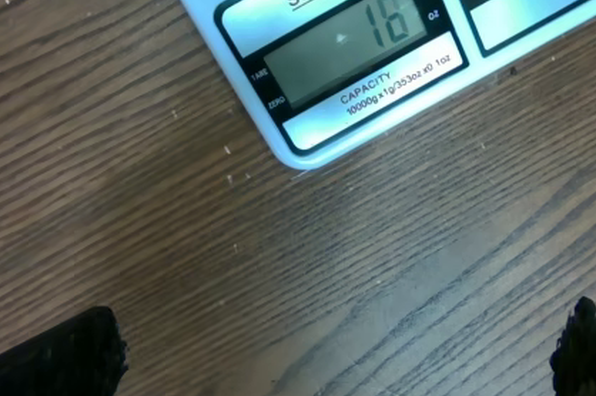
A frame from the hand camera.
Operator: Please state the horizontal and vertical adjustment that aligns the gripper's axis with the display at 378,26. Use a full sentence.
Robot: In the gripper's own frame, pointing the fingers straight at the display at 378,26 calls for a shift of 1.0cm to the right and 4.8cm up.
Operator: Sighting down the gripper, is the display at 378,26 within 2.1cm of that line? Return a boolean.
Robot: False
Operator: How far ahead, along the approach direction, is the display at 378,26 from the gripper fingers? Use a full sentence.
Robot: To be level with the display at 378,26, the gripper must still advance 8.5cm.
